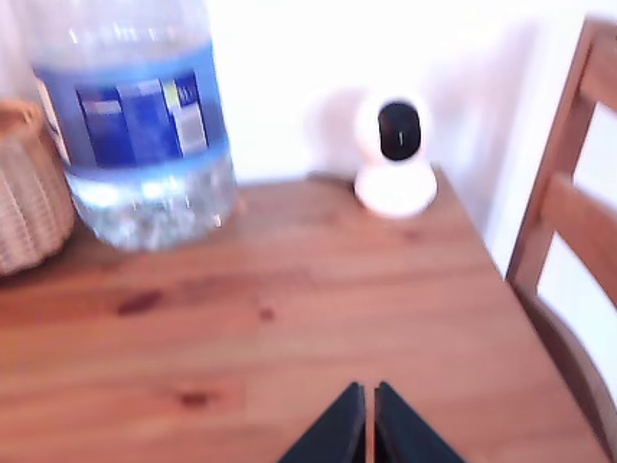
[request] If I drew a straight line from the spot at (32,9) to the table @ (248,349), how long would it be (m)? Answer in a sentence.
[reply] The 3D distance between the spot at (32,9) and the table @ (248,349) comes to 0.333 meters.
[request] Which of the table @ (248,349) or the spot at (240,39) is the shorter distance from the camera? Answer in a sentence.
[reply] Of the table @ (248,349) and the spot at (240,39), the lower depth value goes to the table @ (248,349).
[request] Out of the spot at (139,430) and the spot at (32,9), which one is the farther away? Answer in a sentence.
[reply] Comparing the spot at (139,430) with the spot at (32,9), the object at greater depth is the spot at (32,9).
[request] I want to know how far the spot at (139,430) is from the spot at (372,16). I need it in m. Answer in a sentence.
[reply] The distance from the spot at (139,430) to the spot at (372,16) is 0.478 meters.
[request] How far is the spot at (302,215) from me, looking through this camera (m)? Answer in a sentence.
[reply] From where the picture was taken, the spot at (302,215) is about 0.712 meters away.
